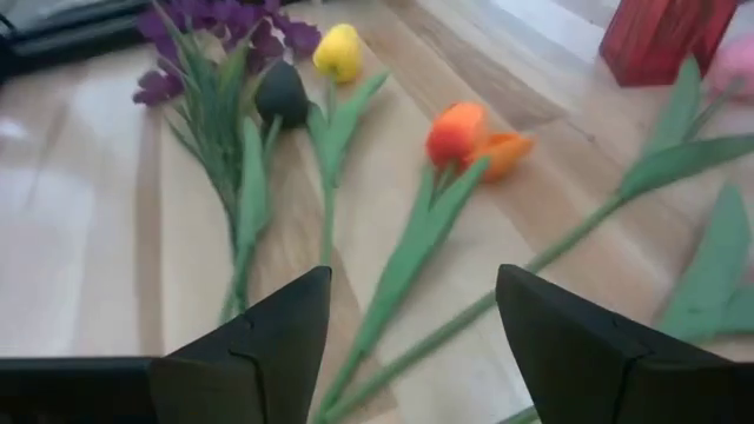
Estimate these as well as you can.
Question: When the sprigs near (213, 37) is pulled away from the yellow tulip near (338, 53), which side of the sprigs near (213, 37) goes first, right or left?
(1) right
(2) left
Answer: 2

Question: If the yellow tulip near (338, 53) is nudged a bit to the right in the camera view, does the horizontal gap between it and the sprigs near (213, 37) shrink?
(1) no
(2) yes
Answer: 1

